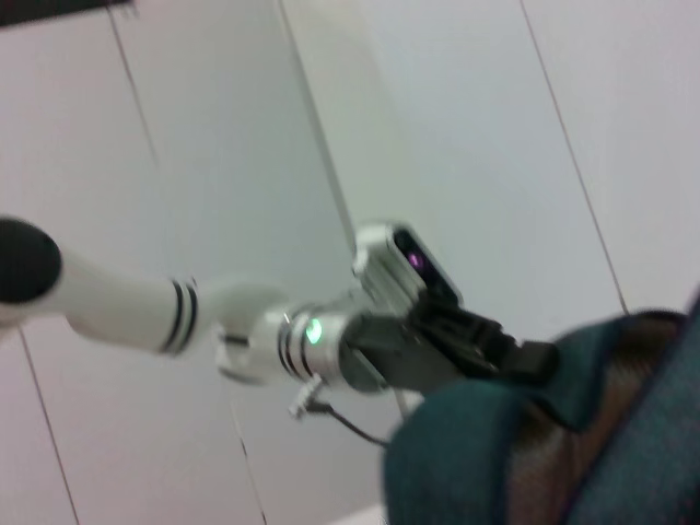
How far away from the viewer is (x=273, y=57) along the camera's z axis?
4.974ft

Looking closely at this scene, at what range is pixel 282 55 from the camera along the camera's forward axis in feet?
4.985

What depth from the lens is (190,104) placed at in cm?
148.0

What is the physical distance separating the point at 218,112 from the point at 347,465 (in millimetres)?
831

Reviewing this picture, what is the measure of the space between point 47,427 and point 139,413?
175mm

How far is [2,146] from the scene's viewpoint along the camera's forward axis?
1397mm

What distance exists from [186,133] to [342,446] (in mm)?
769

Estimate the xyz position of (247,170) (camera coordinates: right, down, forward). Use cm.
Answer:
(-24.6, -21.3, 148.8)

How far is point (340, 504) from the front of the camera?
1435mm

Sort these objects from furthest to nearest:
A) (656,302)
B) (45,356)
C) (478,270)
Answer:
(45,356), (478,270), (656,302)

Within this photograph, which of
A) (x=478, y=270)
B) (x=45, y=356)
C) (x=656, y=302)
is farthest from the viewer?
(x=45, y=356)

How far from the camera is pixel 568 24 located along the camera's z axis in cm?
69.6

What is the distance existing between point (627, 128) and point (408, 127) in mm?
463

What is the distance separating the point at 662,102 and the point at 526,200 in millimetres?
248

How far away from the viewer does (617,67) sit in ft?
2.144

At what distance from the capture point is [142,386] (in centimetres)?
137.6

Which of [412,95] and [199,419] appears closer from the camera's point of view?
[412,95]

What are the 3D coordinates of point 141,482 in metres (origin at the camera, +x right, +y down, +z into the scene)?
(-0.436, 0.442, 1.352)

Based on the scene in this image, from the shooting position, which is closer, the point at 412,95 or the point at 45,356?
the point at 412,95

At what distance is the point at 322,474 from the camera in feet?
4.698

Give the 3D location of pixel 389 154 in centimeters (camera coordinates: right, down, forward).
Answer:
(5.9, -19.8, 119.3)

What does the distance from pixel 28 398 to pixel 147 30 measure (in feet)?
2.699
